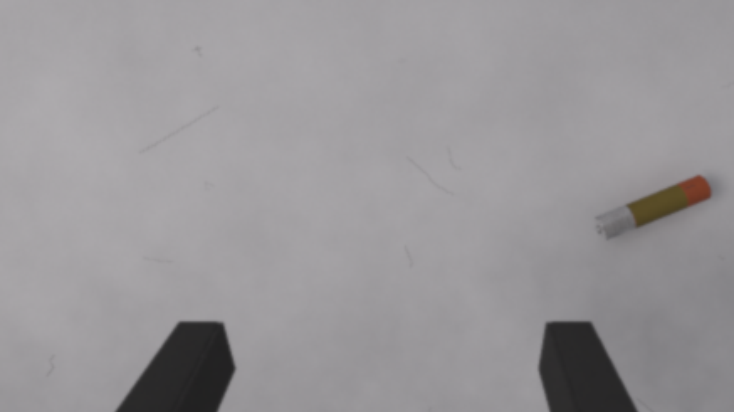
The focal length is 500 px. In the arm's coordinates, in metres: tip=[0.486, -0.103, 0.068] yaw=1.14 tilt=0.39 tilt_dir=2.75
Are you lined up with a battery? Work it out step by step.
Battery: at (652, 207)
Spot straight below the gripper: (406, 255)
Gap right in the picture ≈ 0.097 m
Gap up in the picture ≈ 0.021 m
Picture right, in the arm's axes = (cos(yaw), sin(yaw)) = (cos(1.14), sin(1.14)) = (0.418, 0.909)
Picture up, in the arm's axes = (-sin(yaw), cos(yaw)) = (-0.909, 0.418)
Move = gap right × picture right + gap up × picture up = 0.097 × (0.418, 0.909) + 0.021 × (-0.909, 0.418) = (0.021, 0.097) m
Target = tip + move = (0.486, -0.103) + (0.021, 0.097) = (0.507, -0.006) m
Distance to move = √(0.021² + 0.097²) = 0.099 m
Lined up (within 0.02 m)? 0.099 ≥ 0.02, so no
